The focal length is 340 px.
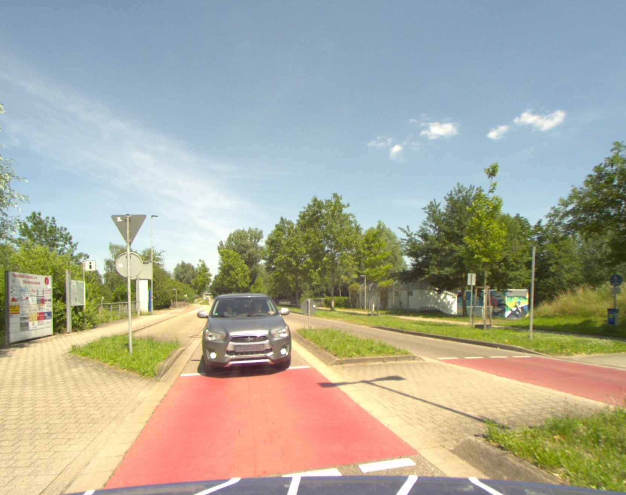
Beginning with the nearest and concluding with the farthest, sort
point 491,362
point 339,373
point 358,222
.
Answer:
point 339,373
point 491,362
point 358,222

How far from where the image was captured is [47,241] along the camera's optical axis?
48.0m

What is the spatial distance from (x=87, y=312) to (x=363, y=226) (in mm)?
25627

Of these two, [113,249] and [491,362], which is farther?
[113,249]

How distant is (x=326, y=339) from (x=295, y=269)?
41.4 metres

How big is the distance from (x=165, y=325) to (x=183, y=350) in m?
8.85

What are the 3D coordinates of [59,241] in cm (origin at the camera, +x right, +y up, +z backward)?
(-3546, 83, -4729)

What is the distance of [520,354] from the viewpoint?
946 cm

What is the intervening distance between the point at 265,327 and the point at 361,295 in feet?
138

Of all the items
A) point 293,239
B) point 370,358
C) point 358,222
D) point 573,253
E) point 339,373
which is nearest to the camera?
point 339,373

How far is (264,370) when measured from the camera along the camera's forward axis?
19.9 ft

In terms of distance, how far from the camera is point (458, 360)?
334 inches

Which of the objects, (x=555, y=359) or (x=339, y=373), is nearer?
(x=339, y=373)

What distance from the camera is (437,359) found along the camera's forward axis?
8.52 meters

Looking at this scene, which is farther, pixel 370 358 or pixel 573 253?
pixel 573 253

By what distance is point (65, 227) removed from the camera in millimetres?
48617

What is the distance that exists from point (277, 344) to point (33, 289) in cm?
922

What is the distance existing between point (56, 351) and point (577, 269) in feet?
215

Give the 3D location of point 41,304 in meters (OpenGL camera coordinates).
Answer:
(-9.05, -1.88, -10.88)

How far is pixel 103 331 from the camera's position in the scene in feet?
46.3

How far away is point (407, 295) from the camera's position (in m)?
37.2

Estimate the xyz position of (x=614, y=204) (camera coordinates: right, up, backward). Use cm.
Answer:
(1193, 157, -1470)

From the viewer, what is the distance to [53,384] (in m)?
5.89
